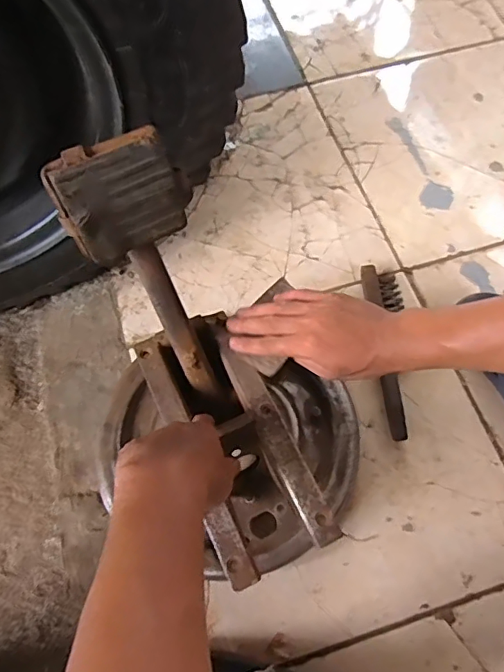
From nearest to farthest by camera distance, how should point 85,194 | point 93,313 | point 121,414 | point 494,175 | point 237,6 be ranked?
point 85,194, point 237,6, point 121,414, point 93,313, point 494,175

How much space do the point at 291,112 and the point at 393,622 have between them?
77.1 cm

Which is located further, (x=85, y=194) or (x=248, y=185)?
(x=248, y=185)

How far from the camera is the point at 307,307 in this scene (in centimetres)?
48.4

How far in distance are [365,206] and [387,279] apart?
0.483 feet

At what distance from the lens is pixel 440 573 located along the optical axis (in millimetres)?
568

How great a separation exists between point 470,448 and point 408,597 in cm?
18.7

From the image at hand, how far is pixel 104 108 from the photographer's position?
47.9 centimetres

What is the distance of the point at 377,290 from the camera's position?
0.70 meters

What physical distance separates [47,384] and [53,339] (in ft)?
0.22

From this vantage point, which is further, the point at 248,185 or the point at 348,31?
the point at 348,31

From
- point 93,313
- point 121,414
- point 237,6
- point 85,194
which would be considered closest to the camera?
point 85,194

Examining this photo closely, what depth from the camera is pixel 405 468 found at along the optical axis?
616 mm

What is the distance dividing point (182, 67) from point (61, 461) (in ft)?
1.53

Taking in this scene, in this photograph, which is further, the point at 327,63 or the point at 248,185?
the point at 327,63

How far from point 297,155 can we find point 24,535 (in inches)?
26.50

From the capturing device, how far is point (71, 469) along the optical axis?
63.2 cm

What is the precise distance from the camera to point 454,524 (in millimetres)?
587

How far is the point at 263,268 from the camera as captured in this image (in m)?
0.75

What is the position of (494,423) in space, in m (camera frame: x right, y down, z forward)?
(0.299, 0.107, 0.637)

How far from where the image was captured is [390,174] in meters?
0.82

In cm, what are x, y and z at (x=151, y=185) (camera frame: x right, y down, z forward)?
(-7.5, -11.2, 38.2)

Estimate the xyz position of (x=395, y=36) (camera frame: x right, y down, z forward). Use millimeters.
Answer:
(269, -562, 965)
